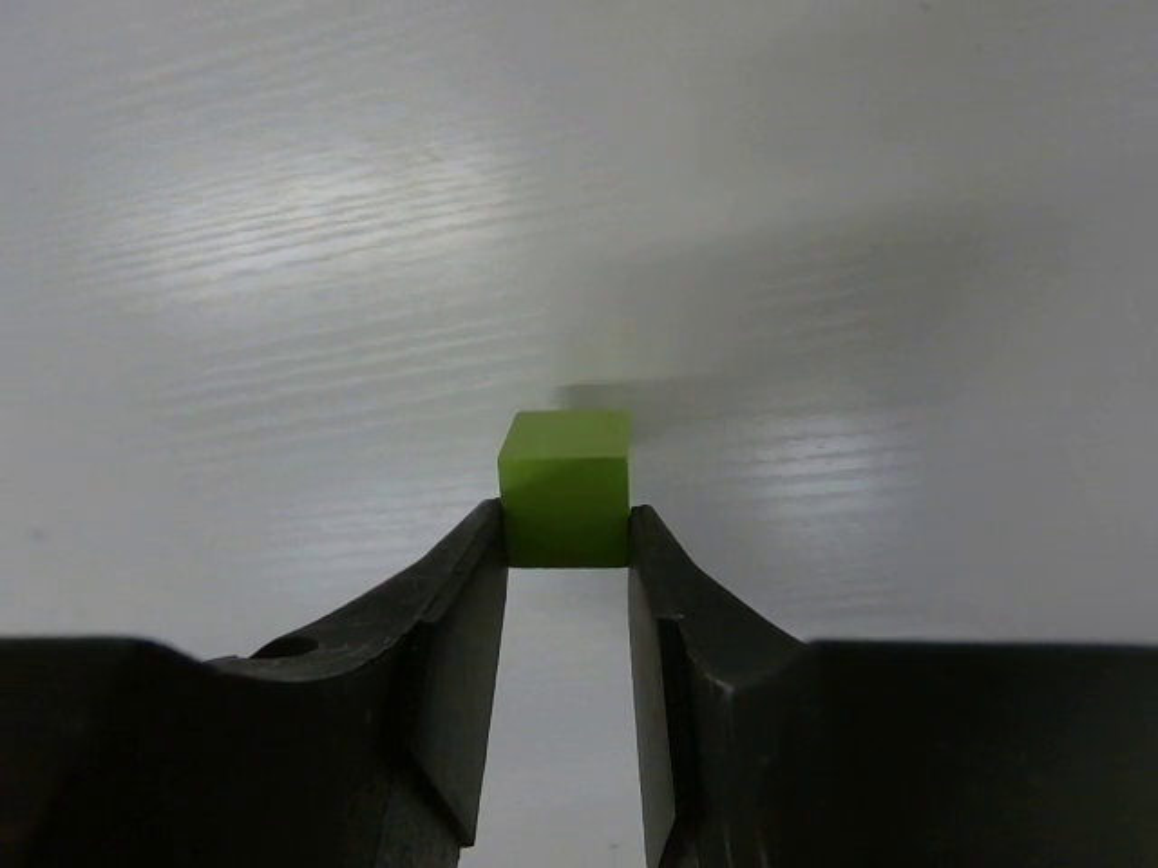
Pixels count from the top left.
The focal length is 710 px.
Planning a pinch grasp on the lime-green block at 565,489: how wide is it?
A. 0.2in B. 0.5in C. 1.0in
C.
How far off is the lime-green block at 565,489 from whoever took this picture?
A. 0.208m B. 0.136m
B.
